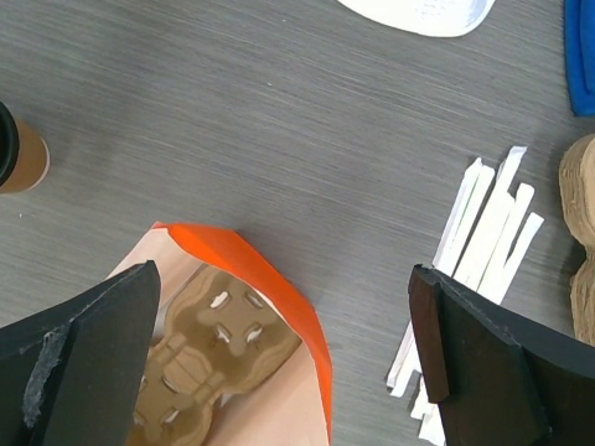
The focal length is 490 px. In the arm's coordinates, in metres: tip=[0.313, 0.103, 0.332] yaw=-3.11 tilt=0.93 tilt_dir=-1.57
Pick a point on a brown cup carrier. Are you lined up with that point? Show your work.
Brown cup carrier: at (224, 342)
Going straight down, the gripper lands at: (277, 257)
Offset right in the image ≈ -0.048 m
Offset up in the image ≈ -0.079 m
Image right, in the arm's axes = (cos(yaw), sin(yaw)) = (cos(-3.11), sin(-3.11)) = (-1.000, -0.032)
Image up, in the arm's axes = (-sin(yaw), cos(yaw)) = (0.032, -1.000)
Move = offset right * image right + offset up * image up = -0.048 * (-1.000, -0.032) + (-0.079) * (0.032, -1.000) = (0.045, 0.081) m
Goal = tip + move = (0.313, 0.103) + (0.045, 0.081) = (0.358, 0.184) m
Distance to move = sqrt(0.045^2 + 0.081^2) = 0.093 m
Lined up (within 0.02 m)? 0.093 >= 0.02, so no
